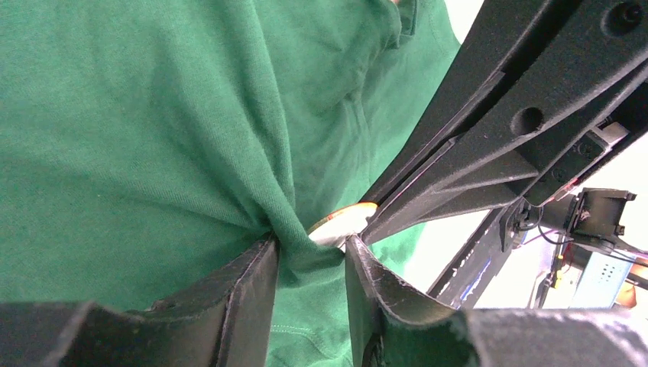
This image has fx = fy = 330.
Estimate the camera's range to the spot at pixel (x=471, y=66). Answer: approx. 11.3 centimetres
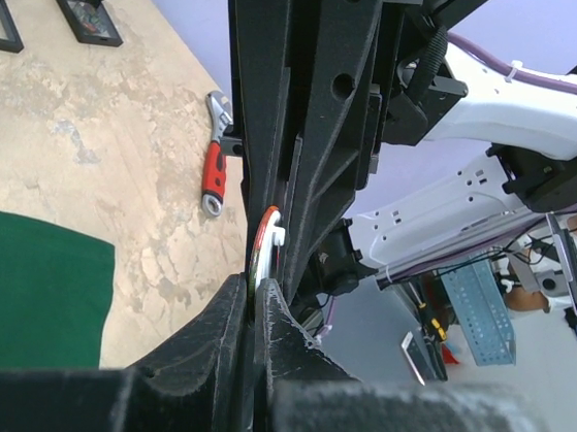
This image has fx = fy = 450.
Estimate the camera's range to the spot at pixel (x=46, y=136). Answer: approx. 44.2 centimetres
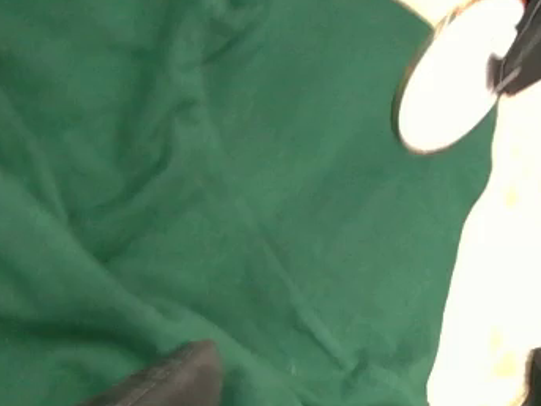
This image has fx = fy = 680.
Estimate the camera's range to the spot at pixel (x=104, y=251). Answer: approx. 25.2 centimetres
